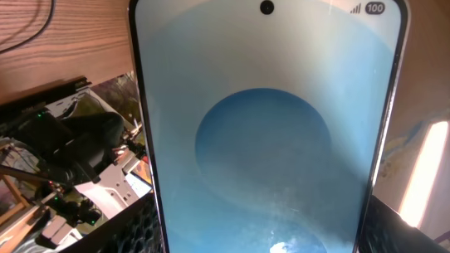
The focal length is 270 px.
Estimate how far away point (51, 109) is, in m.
0.48
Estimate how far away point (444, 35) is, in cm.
78.3
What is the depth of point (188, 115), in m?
0.08
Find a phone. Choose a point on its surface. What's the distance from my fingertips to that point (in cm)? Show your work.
Where the fingertips would meet: at (258, 207), depth ≈ 9.5 cm
Phone: at (266, 60), depth ≈ 7.1 cm
Forward = object depth − fingertip depth = 7.1 − 9.5 = -2.4 cm
Right of the fingertips ≈ 0.3 cm
Down from the fingertips ≈ -4.7 cm
Total distance = √(forward² + right² + down²) = √((-2.4)² + 0.3² + (-4.7)²) = 5.3 cm
